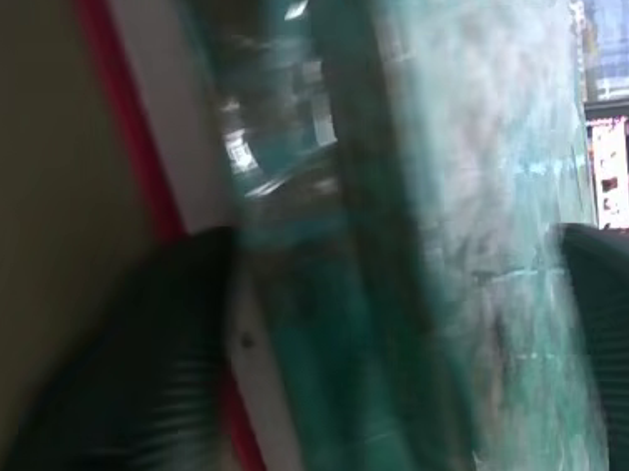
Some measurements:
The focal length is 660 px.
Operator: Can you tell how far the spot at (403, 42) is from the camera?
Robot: 6.8 centimetres
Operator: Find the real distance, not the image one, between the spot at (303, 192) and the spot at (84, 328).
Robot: 3.0 centimetres
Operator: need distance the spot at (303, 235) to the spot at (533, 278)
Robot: 3.9 centimetres
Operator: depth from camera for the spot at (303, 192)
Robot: 7.9 centimetres
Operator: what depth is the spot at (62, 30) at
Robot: 8.1 centimetres
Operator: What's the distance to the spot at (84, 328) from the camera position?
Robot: 7.8 centimetres
